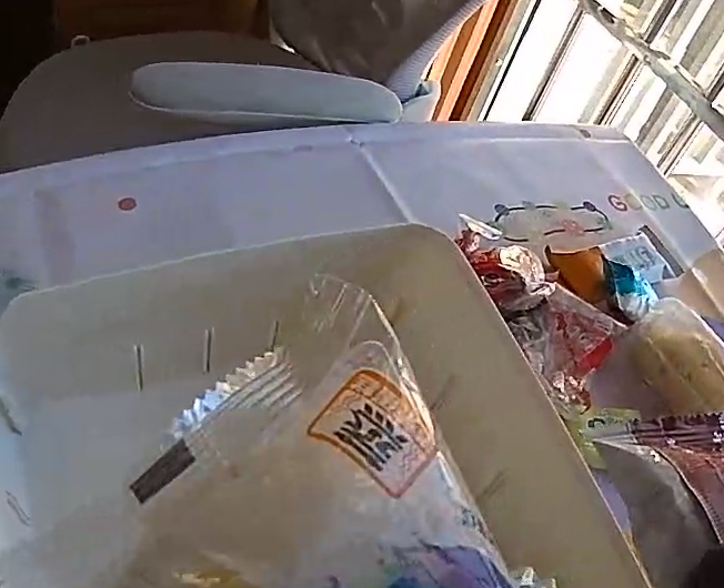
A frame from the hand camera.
the surface at column 365, row 18 depth value ... 792 mm
range the surface at column 464, row 276 to the surface at column 665, row 138 ... 558 mm
the surface at column 591, row 331 ↔ the surface at column 536, row 263 distance ... 57 mm
depth diff the surface at column 591, row 331 - the surface at column 464, row 276 ... 84 mm
